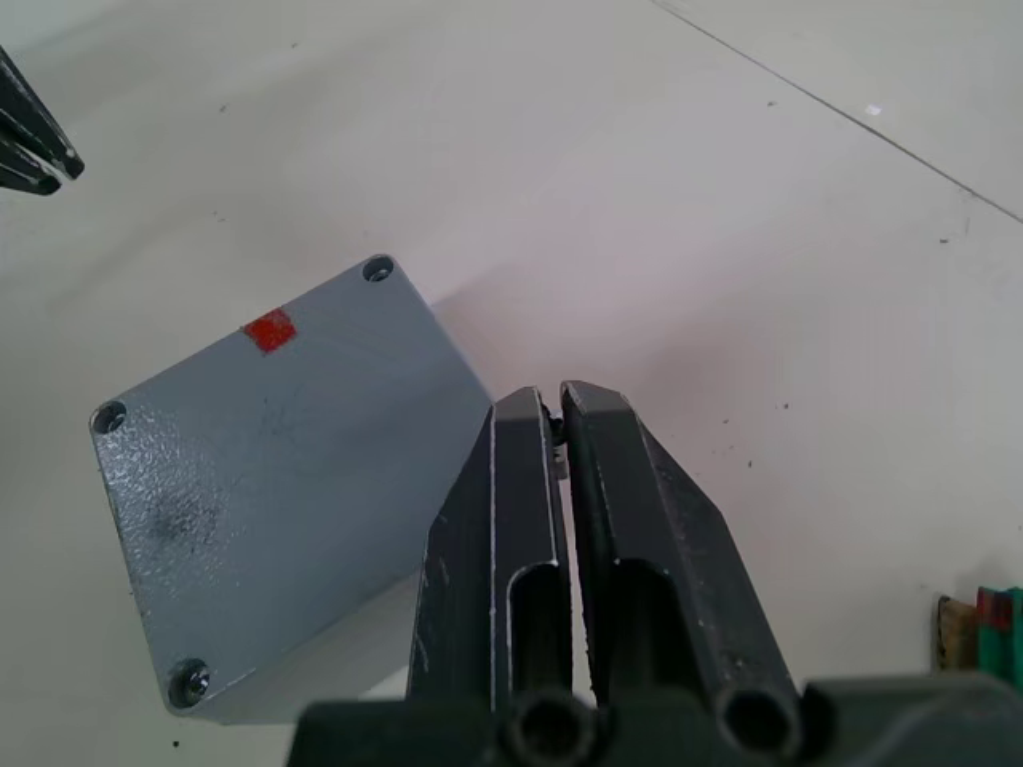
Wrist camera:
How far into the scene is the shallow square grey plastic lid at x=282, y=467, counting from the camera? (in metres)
0.115
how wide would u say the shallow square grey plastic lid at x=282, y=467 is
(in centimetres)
7.1
